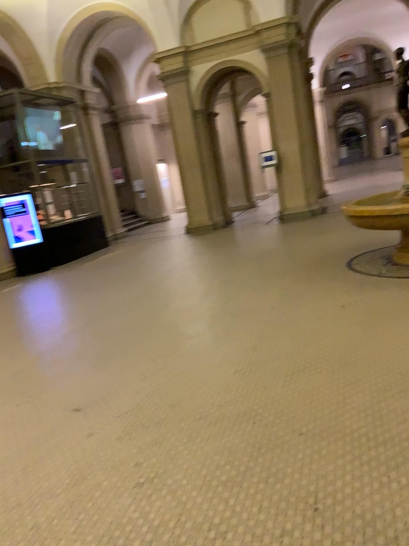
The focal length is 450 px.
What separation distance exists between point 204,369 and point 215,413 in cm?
71

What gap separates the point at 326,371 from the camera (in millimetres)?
3135

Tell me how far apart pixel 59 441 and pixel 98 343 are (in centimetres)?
174

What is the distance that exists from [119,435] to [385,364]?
182 centimetres

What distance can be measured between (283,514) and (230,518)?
0.23m

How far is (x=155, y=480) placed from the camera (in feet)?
7.56

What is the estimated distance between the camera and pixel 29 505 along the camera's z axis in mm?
2275

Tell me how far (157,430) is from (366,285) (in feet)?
9.88

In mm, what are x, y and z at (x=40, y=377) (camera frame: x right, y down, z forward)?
(-1411, 955, 3914)

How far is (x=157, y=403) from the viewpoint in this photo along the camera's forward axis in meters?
3.09

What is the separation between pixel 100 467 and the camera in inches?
98.0

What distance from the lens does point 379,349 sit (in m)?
3.32

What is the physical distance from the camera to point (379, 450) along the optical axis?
221 centimetres

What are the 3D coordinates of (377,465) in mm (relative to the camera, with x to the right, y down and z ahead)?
(812, 925, 2115)

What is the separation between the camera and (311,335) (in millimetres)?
3834

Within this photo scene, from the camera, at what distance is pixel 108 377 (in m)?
3.67

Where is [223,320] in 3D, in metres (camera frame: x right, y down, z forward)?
(0.21, 0.54, 4.61)
